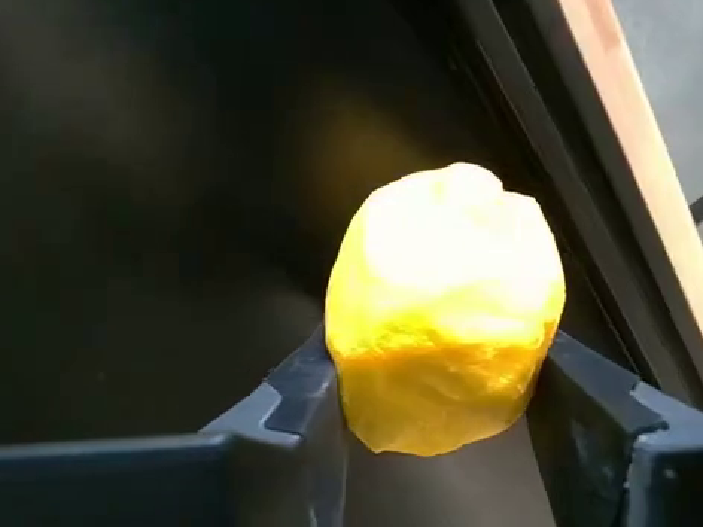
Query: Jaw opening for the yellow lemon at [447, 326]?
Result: roughly 4.3 centimeters
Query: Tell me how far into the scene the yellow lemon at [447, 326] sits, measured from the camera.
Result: roughly 7.6 centimeters
